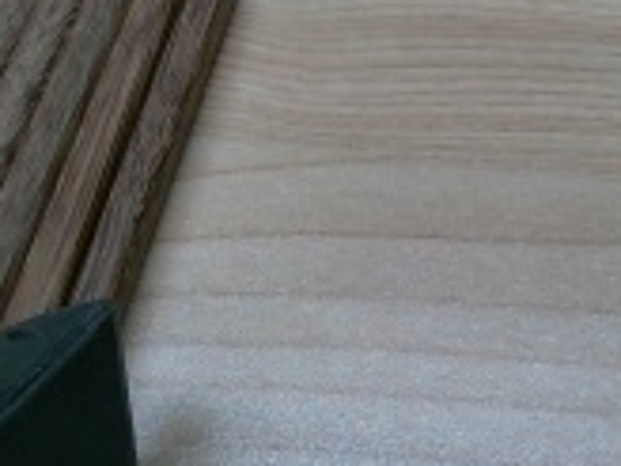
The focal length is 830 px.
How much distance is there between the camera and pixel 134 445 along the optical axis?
97 mm

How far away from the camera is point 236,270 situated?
0.11 m

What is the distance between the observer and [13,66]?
0.13 metres

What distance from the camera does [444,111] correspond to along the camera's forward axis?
4.79 inches

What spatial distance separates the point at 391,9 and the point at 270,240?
45mm

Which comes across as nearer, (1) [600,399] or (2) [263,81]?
(1) [600,399]

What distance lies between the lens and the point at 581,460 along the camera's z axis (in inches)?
3.66

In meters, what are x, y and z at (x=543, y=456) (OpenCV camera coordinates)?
(0.028, 0.027, 0.094)

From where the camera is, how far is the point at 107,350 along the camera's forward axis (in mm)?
83

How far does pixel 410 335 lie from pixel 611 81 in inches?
2.02

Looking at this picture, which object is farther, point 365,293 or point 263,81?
point 263,81

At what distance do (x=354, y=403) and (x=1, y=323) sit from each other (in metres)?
0.04

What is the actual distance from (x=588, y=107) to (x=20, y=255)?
3.18 inches

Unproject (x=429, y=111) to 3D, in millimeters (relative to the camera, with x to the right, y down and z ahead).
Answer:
(18, -18, 122)

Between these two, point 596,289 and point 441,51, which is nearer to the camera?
point 596,289

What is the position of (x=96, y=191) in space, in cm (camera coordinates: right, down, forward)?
(-2.7, -0.5, 11.5)

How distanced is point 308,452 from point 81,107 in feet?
0.19

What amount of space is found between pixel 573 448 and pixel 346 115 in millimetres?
58

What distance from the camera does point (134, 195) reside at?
4.50 inches

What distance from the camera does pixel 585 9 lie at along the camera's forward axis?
128 millimetres

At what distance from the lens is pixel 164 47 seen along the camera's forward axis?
128mm
